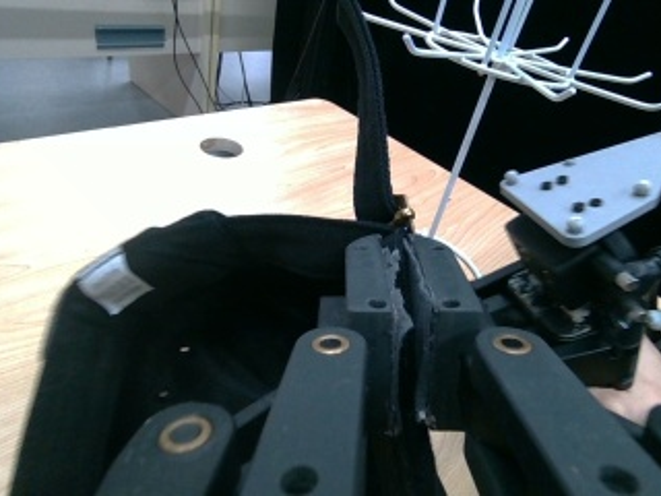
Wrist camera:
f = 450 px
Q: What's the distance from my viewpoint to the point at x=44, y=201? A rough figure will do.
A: 391 mm.
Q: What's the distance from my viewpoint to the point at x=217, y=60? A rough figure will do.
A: 1554 mm.
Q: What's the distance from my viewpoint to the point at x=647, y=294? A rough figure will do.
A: 178 mm.
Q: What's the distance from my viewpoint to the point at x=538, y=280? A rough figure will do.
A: 202 mm.
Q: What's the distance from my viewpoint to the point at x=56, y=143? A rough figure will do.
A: 462 mm.
